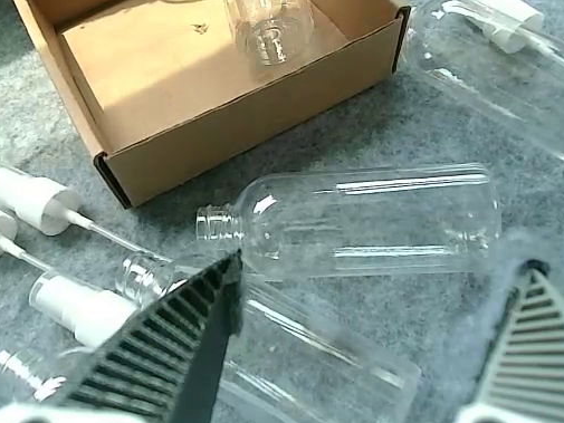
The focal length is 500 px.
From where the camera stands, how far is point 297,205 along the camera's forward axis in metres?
0.23

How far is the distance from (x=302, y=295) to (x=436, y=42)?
0.16m

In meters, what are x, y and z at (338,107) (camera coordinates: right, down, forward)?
(0.029, -0.052, 0.255)

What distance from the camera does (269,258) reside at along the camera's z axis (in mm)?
216

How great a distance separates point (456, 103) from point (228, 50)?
0.406ft

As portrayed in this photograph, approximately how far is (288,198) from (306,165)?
2.0 centimetres

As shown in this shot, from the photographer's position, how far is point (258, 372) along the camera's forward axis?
0.639ft

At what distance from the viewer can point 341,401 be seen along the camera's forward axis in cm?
18.8

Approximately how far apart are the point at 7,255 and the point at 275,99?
0.463ft

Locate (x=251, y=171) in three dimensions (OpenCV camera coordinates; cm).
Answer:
(-1.4, -1.9, 23.9)

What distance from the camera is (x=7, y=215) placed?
22.4cm

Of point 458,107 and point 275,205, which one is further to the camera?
point 458,107

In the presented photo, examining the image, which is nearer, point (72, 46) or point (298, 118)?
point (298, 118)

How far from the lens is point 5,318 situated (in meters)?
0.21

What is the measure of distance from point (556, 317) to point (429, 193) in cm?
13.2

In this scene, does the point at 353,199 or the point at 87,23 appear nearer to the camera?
the point at 353,199

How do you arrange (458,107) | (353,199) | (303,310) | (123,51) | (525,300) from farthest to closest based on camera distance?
(123,51), (458,107), (353,199), (303,310), (525,300)

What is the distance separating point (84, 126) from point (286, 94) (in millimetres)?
88

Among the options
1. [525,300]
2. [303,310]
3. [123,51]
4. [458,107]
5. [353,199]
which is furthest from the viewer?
[123,51]

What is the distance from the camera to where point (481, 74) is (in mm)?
258

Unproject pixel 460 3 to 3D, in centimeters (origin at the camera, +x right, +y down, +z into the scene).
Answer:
(9.9, -11.6, 28.4)

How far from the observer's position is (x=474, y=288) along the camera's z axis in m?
0.20

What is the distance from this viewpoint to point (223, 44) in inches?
11.04
